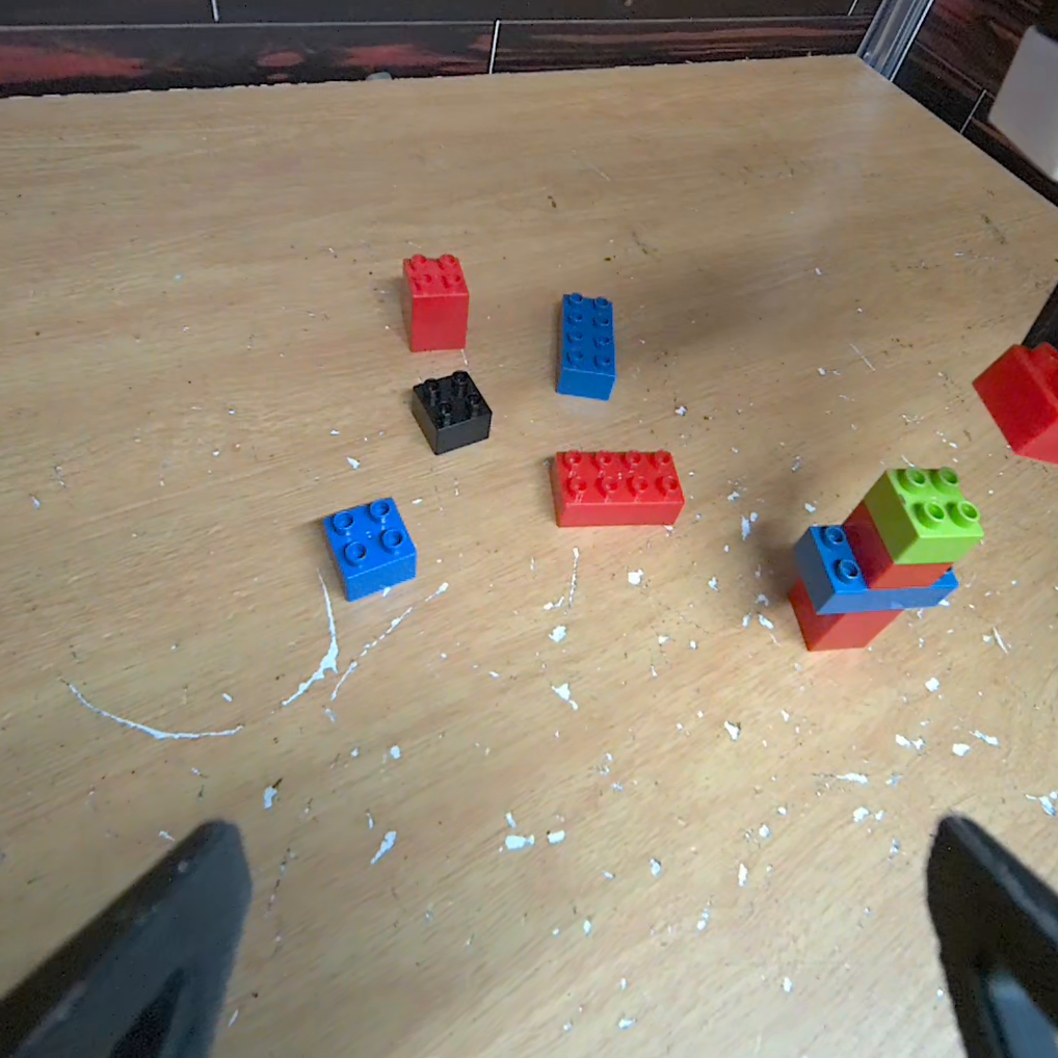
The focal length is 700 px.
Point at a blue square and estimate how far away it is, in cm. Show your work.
Location: (370, 540)
Edge pixels: (358, 507), (386, 588)
Span in pixels = sqrt((386 - 358)^2 + (588 - 507)^2) = 86 px
Actual span: about 3.6 cm
Distance from the camera = focal length * actual span / span in pixels = 700 * 3.6 / 86 = 29.3 cm
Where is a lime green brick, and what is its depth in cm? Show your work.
Location: (917, 506)
Edge pixels: (880, 537), (962, 496)
Span in pixels = sqrt((962 - 880)^2 + (537 - 496)^2) = 92 px
Actual span: about 3.6 cm
Distance from the camera = focal length * actual span / span in pixels = 700 * 3.6 / 92 = 27.4 cm
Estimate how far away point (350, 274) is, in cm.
42.9
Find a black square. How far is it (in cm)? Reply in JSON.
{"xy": [453, 415], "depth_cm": 35.7}
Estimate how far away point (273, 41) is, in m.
0.531
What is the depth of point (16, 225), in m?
0.398
